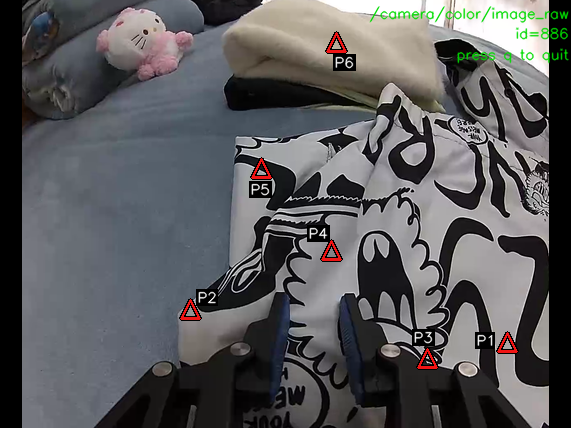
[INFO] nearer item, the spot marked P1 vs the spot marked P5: The spot marked P1
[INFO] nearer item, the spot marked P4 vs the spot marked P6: The spot marked P4
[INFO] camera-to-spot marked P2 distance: 11.7 centimetres
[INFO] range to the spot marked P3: 9.9 centimetres
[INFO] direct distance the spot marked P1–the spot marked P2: 17.5 centimetres
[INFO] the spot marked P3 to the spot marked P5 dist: 15.8 centimetres
